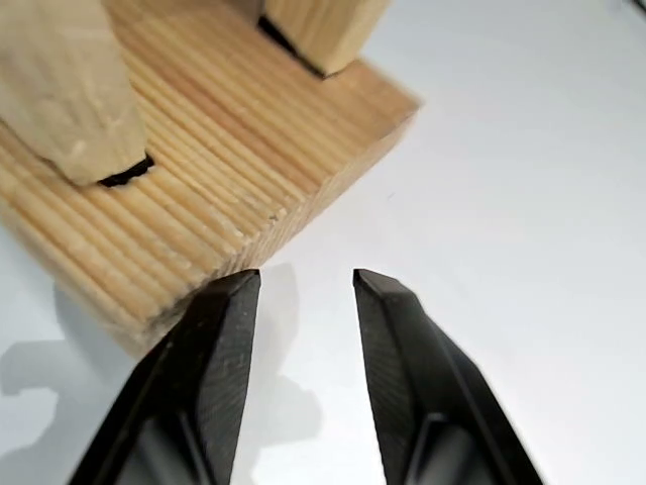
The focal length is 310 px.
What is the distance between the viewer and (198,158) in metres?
0.10

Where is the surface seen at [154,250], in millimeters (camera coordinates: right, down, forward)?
(-46, -2, 86)

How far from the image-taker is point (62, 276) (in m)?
0.08

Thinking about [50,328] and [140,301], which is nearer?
[140,301]

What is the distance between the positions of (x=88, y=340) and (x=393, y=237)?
13.4 cm

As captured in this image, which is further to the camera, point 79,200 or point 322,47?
point 322,47

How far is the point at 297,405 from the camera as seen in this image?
0.373ft

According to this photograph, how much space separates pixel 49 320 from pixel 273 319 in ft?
0.26

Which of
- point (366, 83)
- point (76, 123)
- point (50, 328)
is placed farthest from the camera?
point (366, 83)

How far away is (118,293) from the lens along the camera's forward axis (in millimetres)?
79

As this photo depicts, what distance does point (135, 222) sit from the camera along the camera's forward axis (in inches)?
3.47

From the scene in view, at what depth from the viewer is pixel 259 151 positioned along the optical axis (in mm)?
115

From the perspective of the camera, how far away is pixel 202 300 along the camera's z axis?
0.242ft

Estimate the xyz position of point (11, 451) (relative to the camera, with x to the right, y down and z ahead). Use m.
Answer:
(-0.095, 0.059, 0.091)

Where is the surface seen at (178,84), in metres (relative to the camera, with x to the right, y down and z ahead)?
(-0.053, -0.066, 0.117)

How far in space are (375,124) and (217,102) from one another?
6.9cm

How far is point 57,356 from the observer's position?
0.341ft

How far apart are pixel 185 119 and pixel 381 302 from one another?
0.10m

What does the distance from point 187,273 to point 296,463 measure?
7.6 cm

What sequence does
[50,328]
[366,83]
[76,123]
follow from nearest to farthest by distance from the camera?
[76,123] < [50,328] < [366,83]

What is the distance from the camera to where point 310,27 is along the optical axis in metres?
0.13

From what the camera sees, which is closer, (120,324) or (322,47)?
(120,324)

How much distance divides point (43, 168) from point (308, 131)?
0.09m
